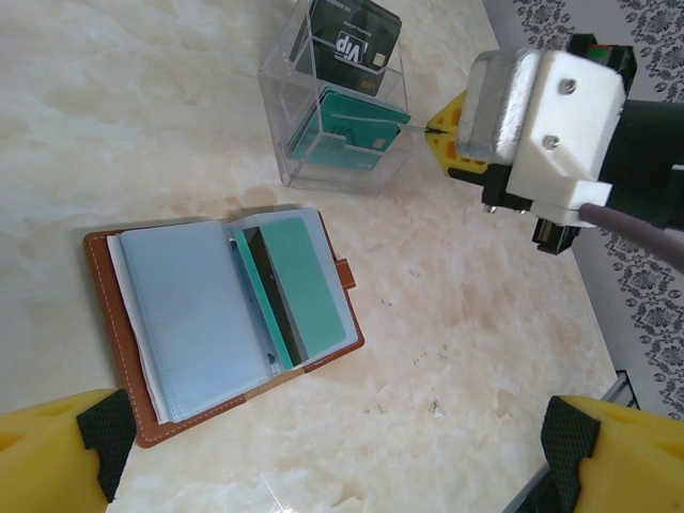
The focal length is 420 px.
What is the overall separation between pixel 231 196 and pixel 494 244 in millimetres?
339

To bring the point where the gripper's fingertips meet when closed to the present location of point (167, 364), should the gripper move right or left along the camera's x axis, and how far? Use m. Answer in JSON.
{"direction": "left", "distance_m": 0.080}

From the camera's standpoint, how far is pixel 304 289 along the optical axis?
264 millimetres

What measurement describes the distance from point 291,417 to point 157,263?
118 millimetres

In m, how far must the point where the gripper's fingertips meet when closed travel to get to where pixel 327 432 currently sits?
0.184

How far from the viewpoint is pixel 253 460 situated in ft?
0.740

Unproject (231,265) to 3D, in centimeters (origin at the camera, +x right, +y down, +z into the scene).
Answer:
(-5.8, 0.3, 23.7)

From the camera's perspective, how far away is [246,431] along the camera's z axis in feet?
0.747

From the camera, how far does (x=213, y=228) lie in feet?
0.777

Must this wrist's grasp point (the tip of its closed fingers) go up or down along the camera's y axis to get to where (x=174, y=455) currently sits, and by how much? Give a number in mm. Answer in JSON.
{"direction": "down", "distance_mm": 60}

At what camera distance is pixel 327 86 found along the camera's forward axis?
27.4 cm

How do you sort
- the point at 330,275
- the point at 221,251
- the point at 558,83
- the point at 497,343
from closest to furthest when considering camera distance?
1. the point at 558,83
2. the point at 221,251
3. the point at 330,275
4. the point at 497,343

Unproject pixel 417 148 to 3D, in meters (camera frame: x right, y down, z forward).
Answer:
(0.087, -0.118, 0.441)

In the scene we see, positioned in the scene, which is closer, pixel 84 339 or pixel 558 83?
pixel 558 83

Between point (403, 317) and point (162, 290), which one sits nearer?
point (162, 290)

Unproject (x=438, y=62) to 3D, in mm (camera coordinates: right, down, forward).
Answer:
(134, -255, 540)

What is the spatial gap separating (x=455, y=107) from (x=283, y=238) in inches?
5.13

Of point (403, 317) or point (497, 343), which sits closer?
point (403, 317)

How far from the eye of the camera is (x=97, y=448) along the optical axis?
8.2cm

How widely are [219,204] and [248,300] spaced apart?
2.57 inches

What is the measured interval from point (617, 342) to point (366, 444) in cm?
58.3

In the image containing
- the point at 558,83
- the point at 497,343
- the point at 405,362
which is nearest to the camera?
the point at 558,83

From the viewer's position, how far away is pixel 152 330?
198 millimetres

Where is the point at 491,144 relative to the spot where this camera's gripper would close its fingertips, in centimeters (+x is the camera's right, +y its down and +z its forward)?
(5.7, -7.7, 6.2)

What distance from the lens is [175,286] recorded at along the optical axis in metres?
0.212

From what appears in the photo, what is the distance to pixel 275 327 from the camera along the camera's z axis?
9.54 inches

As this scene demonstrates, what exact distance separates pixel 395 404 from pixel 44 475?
26.8 cm
